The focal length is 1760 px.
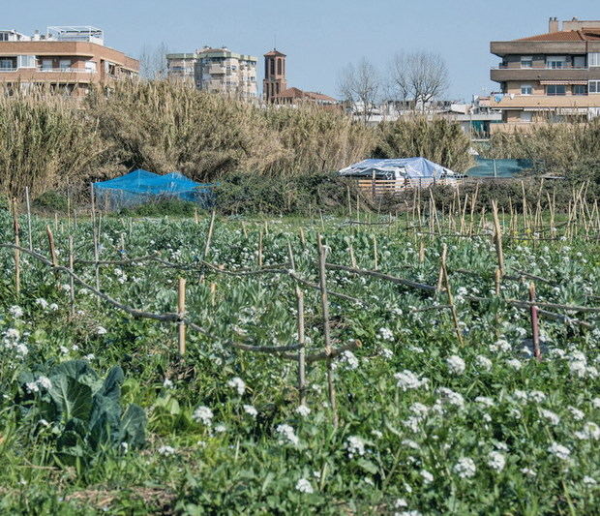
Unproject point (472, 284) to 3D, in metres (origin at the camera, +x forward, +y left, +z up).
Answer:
(14.58, -1.43, -0.22)

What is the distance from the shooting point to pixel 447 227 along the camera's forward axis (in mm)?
28463

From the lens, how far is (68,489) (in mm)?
6973

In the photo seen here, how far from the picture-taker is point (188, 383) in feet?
31.6

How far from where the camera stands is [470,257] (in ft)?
55.9

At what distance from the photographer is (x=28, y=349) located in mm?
10093

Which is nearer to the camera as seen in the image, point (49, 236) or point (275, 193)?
point (49, 236)

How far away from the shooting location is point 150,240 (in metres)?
20.5

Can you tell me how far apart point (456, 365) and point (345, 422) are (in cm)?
64

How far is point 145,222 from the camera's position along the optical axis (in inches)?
943

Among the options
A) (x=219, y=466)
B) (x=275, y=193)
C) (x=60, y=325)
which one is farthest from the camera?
(x=275, y=193)

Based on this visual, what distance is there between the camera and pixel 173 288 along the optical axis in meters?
15.7

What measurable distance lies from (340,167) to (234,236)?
33.9m

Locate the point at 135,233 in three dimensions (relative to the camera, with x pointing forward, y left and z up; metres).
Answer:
(21.72, 2.02, 0.30)

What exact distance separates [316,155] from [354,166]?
6.35m

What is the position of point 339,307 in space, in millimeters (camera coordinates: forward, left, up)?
(13166, -293, -369)

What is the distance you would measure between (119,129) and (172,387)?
3869cm

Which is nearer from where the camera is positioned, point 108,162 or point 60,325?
point 60,325

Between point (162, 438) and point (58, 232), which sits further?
point (58, 232)

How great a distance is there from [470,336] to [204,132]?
3675cm

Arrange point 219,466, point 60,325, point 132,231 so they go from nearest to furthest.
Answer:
1. point 219,466
2. point 60,325
3. point 132,231

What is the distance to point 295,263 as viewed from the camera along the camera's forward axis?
52.6 feet

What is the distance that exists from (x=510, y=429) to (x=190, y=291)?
455 cm
